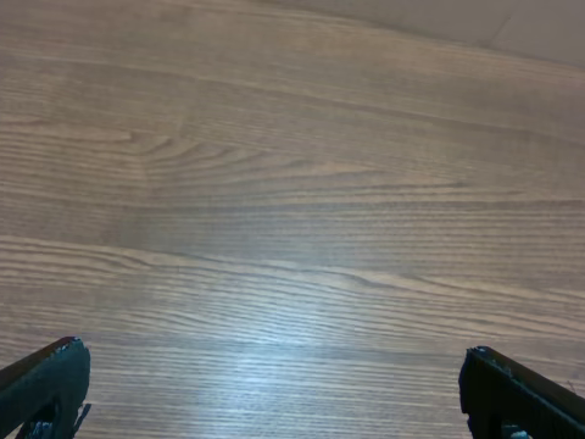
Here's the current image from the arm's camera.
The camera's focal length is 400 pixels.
Relative to the camera, the spot at pixel (x=62, y=296) sits at a depth of 30.1 cm.
The spot at pixel (x=441, y=221) sits deeper in the scene than the spot at pixel (x=6, y=220), by 11.1 cm.
The range offset of the spot at pixel (x=234, y=334) beyond the spot at pixel (x=14, y=394) is 25.3 cm.
The spot at pixel (x=366, y=323) is at a depth of 35.3 cm.
In this image, the depth of the spot at pixel (x=473, y=216) is roughly 44.1 cm.
Going straight from the spot at pixel (x=14, y=394) to the spot at pixel (x=366, y=323) covers 31.3 cm.
